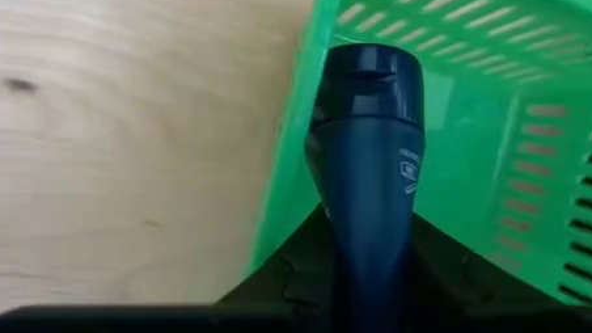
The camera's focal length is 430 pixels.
<question>Could you estimate how far the dark blue bottle near (368, 156) is from the camera, in millimetres? Roughly is fine.</question>
<answer>About 80 millimeters from the camera.</answer>
<question>How far does the camera sit from the spot at pixel (9, 327), in millimetres? Roughly is fine.</question>
<answer>Its depth is about 37 millimeters.</answer>
<question>For this image, determine the depth of the spot at pixel (104, 223). [millimetres] Roughly is fine.</question>
<answer>The spot at pixel (104, 223) sits about 134 millimeters away.</answer>
<question>I'm trying to tell which is farther from the camera, the spot at pixel (390, 278) or the spot at pixel (45, 127).</question>
<answer>The spot at pixel (45, 127) is the more distant one.</answer>
<question>Is the spot at pixel (468, 102) more in the foreground than the spot at pixel (34, 291)? Yes or no?</question>
<answer>no</answer>
